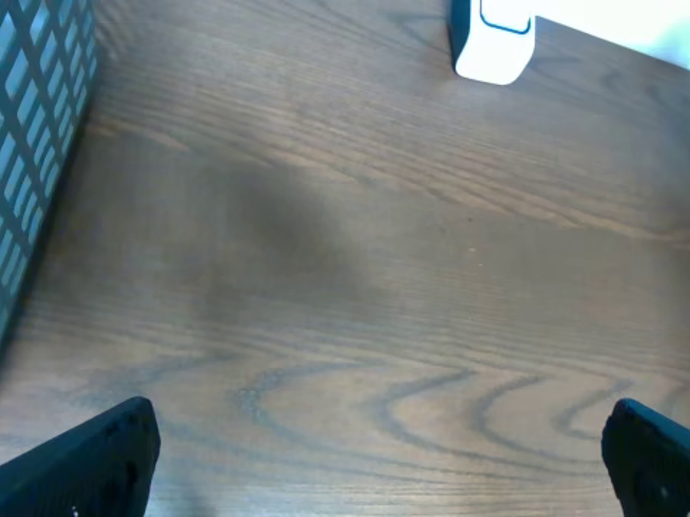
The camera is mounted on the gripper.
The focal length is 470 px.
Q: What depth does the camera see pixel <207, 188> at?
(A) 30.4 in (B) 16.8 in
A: B
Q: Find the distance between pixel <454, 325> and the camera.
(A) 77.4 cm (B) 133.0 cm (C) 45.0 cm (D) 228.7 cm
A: C
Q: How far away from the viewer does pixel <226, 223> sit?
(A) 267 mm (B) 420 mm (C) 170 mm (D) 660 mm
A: B
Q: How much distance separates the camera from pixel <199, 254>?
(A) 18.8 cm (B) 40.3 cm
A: B
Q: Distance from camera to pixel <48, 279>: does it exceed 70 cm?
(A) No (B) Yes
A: A
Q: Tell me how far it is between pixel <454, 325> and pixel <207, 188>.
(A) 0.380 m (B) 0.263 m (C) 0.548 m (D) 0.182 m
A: B
